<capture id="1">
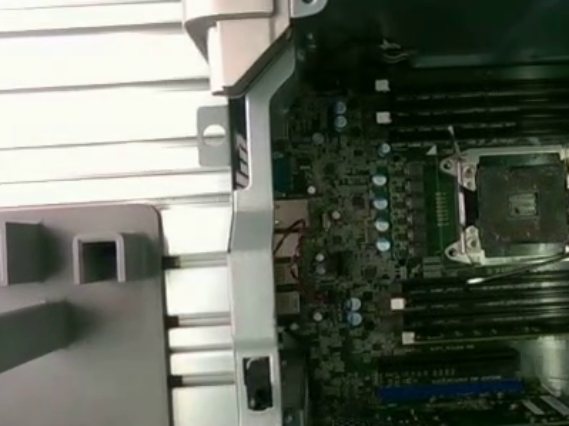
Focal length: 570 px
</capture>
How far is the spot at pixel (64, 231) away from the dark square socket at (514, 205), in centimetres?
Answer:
29.3 centimetres
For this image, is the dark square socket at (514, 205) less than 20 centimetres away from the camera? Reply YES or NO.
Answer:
NO
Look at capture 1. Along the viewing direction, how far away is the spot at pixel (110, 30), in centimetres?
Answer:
39.5 centimetres
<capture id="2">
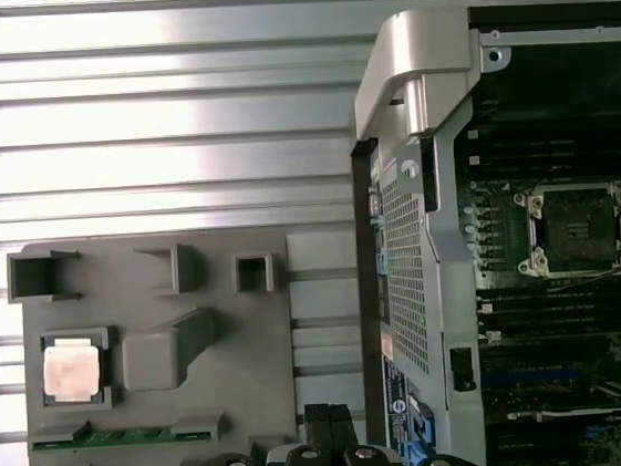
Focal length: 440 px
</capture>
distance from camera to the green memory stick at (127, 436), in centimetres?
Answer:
33.2 centimetres
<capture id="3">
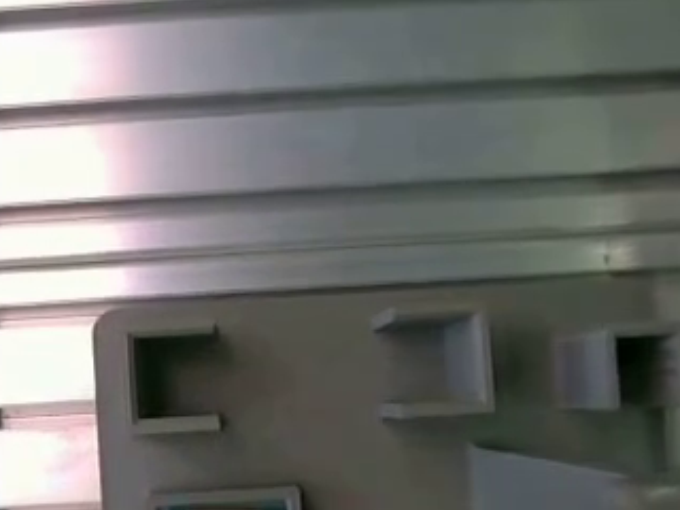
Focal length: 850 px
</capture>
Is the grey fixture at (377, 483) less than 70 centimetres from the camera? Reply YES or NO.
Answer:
YES
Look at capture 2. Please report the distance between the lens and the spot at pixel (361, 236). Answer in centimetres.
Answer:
35.3 centimetres
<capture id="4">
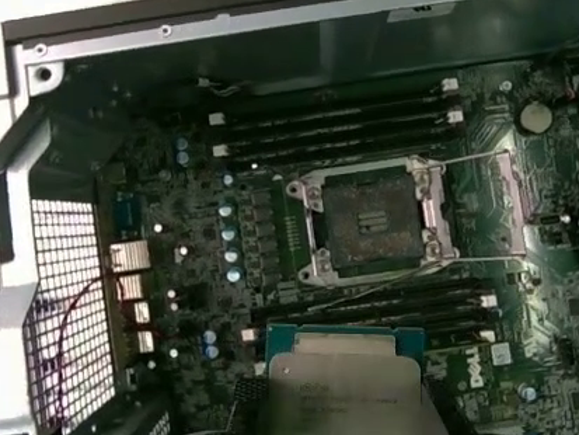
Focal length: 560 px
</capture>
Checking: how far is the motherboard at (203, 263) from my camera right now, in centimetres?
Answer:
36.3 centimetres
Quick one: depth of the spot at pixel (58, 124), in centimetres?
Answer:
24.3 centimetres
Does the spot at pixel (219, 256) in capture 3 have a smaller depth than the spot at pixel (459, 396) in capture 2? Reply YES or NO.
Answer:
NO
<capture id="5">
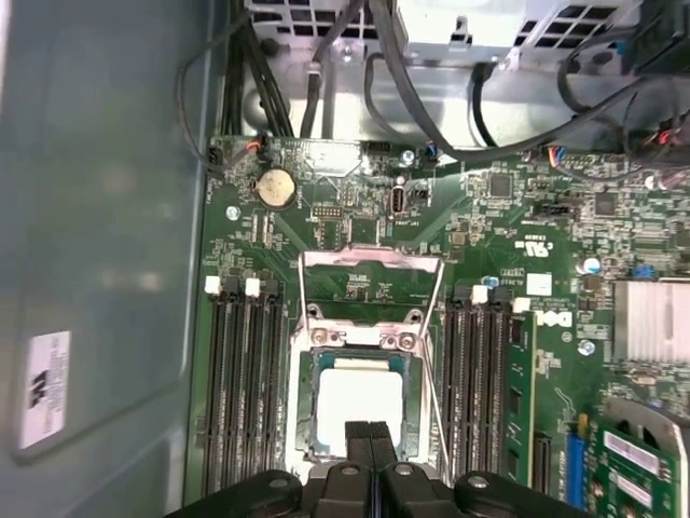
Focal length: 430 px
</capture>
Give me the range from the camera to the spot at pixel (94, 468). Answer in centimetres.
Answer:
14.7 centimetres
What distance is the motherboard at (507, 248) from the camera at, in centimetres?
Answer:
23.3 centimetres
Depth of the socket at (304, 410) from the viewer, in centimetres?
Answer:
22.6 centimetres
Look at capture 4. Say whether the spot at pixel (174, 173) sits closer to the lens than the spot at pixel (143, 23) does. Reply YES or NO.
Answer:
NO
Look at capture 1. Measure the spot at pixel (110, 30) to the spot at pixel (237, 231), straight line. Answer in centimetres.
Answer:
24.1 centimetres
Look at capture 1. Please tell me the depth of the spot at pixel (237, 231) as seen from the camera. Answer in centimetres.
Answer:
21.9 centimetres
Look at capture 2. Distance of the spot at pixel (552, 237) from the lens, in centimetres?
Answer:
35.4 centimetres
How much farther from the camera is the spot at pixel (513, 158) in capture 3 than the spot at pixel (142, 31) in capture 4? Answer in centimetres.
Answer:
14.3 centimetres
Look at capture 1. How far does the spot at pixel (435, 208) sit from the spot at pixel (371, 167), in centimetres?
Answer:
4.9 centimetres
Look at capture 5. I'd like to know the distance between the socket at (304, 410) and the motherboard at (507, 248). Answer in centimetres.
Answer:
13.9 centimetres
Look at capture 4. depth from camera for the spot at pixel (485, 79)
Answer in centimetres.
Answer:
35.2 centimetres
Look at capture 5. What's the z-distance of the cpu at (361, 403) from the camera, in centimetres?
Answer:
21.9 centimetres
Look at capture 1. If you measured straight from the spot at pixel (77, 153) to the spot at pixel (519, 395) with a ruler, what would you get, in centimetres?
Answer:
32.4 centimetres
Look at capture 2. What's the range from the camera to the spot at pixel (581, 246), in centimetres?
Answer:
35.5 centimetres
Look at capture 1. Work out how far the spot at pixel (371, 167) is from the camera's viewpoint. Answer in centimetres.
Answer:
35.9 centimetres
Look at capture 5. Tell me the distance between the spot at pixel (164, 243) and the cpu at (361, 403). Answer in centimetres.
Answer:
12.4 centimetres
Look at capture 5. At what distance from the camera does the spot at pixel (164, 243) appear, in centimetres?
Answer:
19.4 centimetres
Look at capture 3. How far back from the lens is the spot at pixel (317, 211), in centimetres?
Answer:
34.3 centimetres
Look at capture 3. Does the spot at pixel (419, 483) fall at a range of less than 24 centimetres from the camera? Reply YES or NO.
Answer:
NO
